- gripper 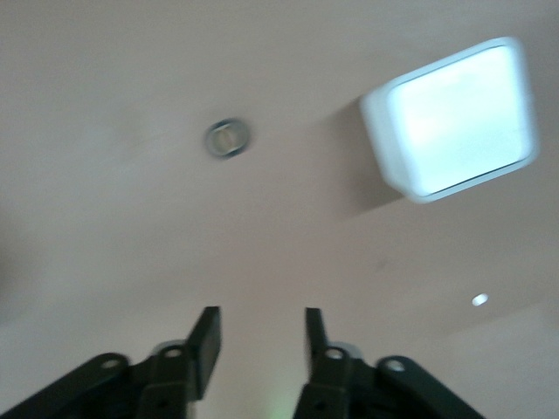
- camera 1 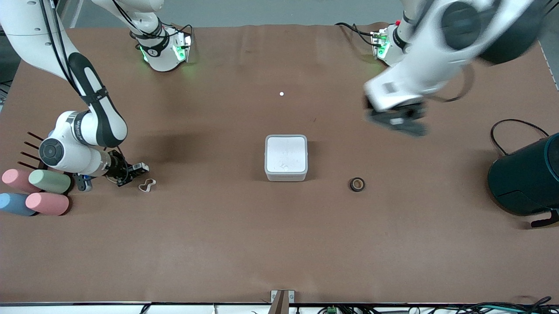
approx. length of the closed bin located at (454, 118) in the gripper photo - 236 mm.
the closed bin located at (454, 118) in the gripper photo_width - 150 mm.
